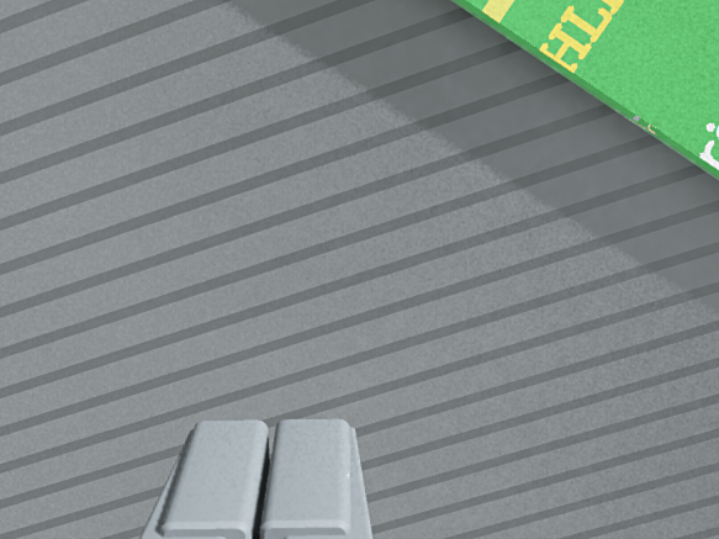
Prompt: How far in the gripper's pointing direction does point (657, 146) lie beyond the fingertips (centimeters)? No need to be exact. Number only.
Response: 9

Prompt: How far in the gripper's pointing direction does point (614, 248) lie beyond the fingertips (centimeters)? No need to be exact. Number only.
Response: 9

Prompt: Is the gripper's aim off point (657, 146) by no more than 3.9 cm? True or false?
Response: false

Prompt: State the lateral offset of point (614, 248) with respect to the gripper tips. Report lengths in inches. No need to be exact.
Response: right: 3

